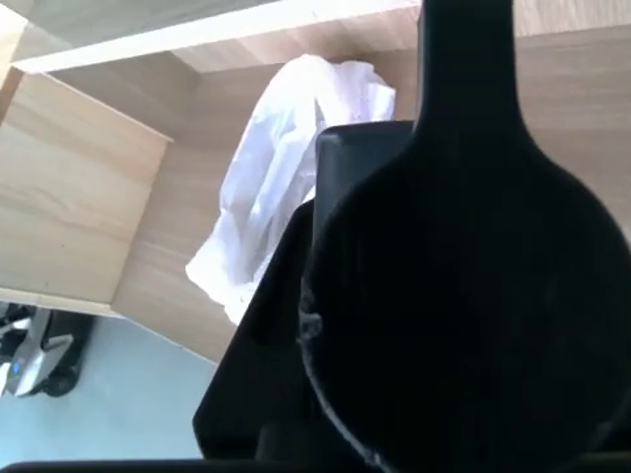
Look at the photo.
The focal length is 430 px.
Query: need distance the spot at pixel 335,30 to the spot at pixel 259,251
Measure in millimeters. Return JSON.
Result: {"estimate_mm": 318}
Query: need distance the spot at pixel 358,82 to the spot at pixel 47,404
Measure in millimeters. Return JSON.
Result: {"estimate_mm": 2572}
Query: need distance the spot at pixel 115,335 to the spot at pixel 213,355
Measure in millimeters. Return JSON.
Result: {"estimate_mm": 1817}
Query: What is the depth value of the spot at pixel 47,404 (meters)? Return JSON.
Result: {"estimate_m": 2.375}
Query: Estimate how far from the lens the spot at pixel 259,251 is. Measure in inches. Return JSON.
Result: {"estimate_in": 23.7}
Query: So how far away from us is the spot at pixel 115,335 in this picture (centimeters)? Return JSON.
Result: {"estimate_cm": 220.1}
